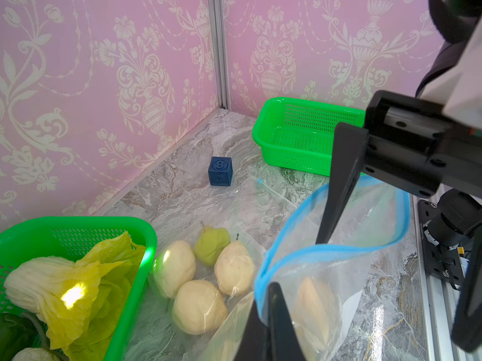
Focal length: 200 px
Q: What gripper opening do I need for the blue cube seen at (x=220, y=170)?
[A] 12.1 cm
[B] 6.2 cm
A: B
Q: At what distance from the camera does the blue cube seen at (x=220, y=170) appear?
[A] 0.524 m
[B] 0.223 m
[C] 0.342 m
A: A
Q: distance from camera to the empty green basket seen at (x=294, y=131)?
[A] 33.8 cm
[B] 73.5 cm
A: B
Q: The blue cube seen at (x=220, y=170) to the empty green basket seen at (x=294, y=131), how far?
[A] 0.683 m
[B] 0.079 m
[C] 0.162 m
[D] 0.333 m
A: D
